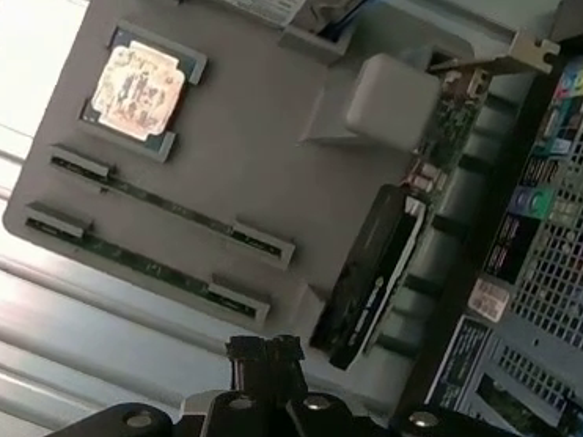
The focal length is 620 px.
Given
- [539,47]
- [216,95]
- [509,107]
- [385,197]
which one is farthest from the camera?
[509,107]

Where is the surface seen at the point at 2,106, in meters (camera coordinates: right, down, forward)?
(-0.170, -0.066, 0.345)

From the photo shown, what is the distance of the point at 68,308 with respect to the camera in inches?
14.28

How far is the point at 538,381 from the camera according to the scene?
0.296 m

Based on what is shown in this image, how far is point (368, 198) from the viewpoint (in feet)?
1.213

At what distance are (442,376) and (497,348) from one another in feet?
0.161

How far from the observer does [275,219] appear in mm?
364

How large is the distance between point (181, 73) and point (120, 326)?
154mm

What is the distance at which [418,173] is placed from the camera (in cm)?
31.4

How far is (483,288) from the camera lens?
365mm

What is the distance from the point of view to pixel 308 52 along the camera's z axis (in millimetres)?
342

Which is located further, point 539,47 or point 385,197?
point 385,197

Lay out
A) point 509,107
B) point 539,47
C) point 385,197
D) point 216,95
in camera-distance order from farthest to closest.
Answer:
point 509,107 > point 216,95 > point 385,197 > point 539,47

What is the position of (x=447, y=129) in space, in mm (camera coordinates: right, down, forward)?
(78, -45, 317)

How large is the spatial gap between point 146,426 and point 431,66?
271 mm

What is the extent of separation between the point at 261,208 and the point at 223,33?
103 millimetres

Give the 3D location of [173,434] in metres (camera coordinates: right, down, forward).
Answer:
(-0.020, 0.036, 0.104)

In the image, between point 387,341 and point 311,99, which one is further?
point 387,341

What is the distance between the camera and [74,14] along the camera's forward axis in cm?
34.2

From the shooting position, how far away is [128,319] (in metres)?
0.368

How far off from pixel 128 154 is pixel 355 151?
0.132 metres

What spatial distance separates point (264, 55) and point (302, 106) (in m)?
0.036
